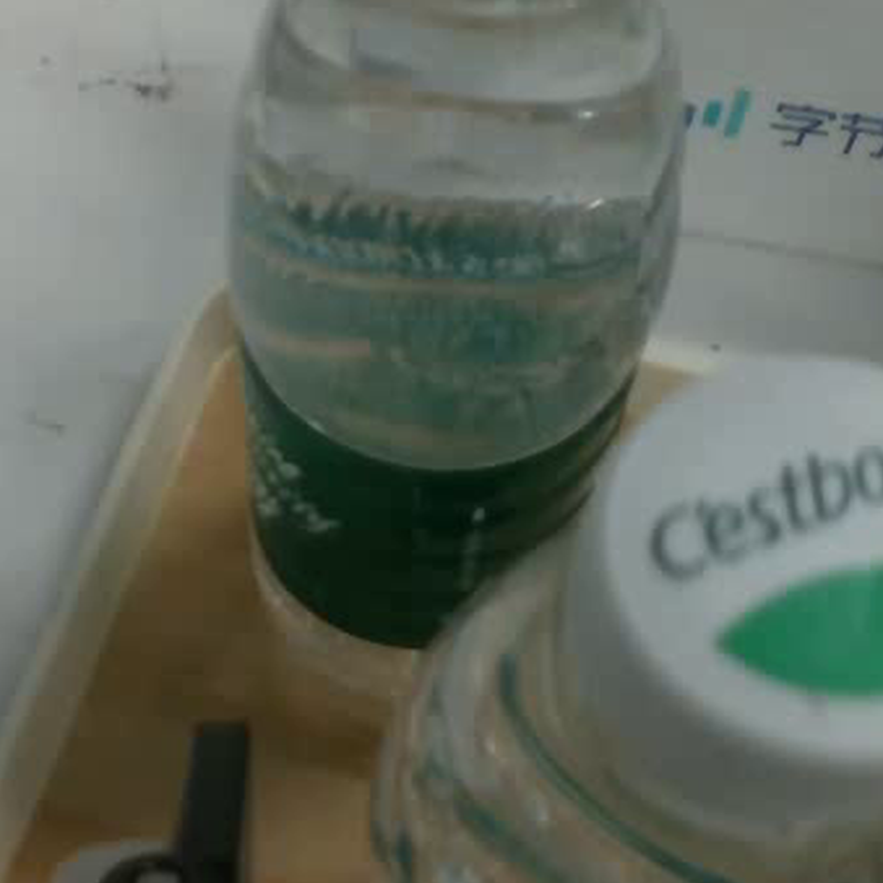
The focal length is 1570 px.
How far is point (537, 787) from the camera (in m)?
0.136
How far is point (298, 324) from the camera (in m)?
0.201
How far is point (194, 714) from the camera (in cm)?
29.3
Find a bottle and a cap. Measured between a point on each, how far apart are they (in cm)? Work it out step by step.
Bottle: pixel (678, 761), depth: about 11.2 cm
Cap: pixel (816, 576), depth: about 10.8 cm
Gap in the image plane: about 1.6 cm
Depth gap = 11.2 - 10.8 = 0.4 cm
Total distance = sqrt(gap in the image plane^2 + depth gap^2) = sqrt(1.6^2 + 0.4^2) = 1.6 cm
